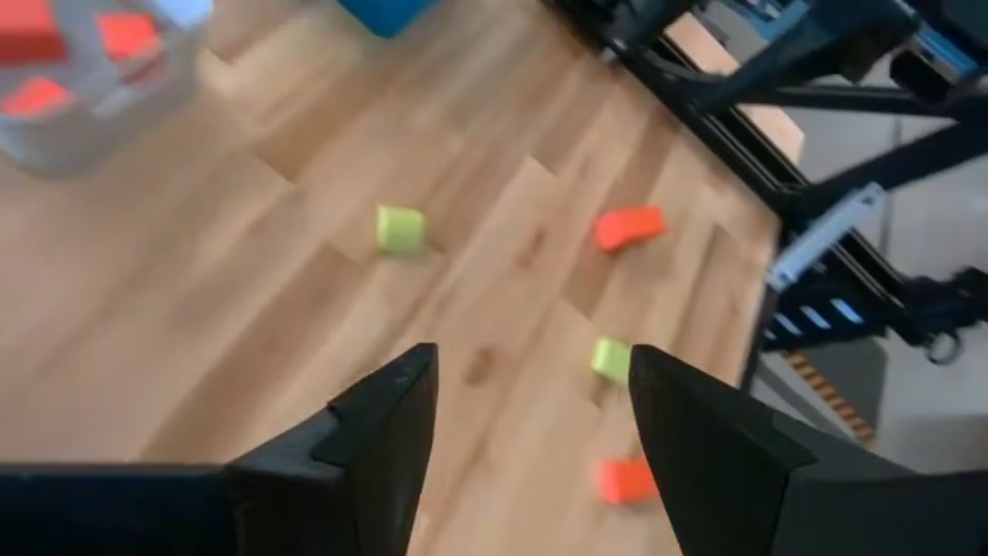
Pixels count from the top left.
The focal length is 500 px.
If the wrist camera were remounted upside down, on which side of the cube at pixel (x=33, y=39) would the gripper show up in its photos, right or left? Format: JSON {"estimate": "left"}
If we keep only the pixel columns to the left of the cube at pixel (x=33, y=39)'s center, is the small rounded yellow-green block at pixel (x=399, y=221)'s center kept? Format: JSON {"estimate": "no"}
